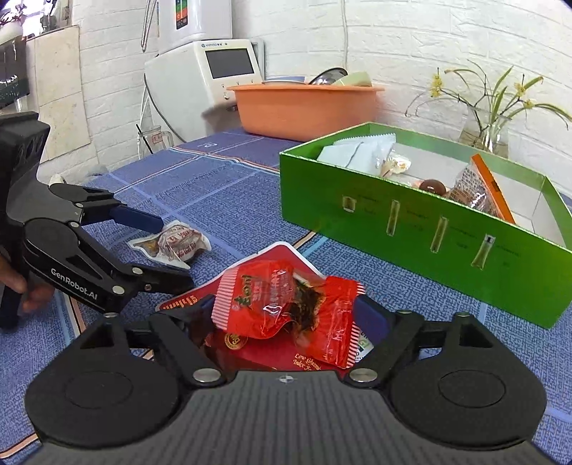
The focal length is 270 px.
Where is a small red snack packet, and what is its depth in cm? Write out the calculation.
Position in the image: (255, 294)
Opposite edges: (216, 295), (291, 301)
Size in the image = √((291 - 216)² + (301 - 295)²) = 75 px
Actual size ≈ 3.6 cm
Depth = focal length × actual size / size in the image = 270 × 3.6 / 75 = 13.0 cm
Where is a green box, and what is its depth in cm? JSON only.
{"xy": [433, 236], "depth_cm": 17.0}
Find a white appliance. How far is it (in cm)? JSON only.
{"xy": [189, 79], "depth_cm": 66.1}
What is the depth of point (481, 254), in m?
0.149
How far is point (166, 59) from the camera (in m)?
0.683
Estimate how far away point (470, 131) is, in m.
0.395
